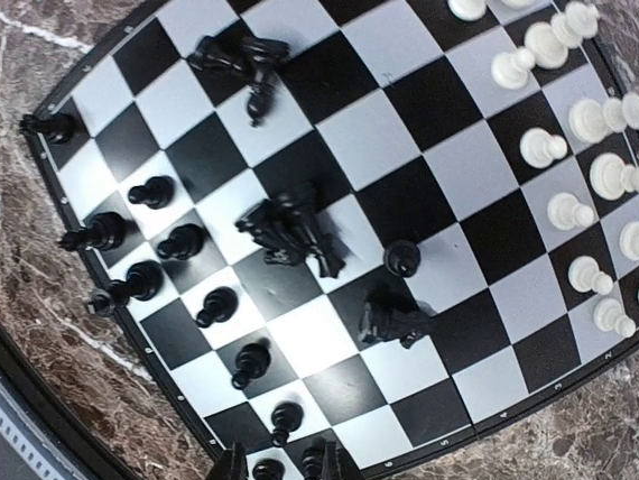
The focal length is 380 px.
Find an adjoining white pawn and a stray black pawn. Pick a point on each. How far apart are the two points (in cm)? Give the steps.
Adjoining white pawn: at (568, 213), depth ≈ 12.7 cm
Stray black pawn: at (220, 302), depth ≈ 17.1 cm
Offset in the image plane ≈ 15.0 cm
Depth offset = 17.1 - 12.7 = 4.4 cm
Total distance = √(offset in the image plane² + depth offset²) = √(15.0² + 4.4²) = 15.6 cm
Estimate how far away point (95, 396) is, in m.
0.237
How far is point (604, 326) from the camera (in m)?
0.134
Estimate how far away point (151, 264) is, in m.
0.182
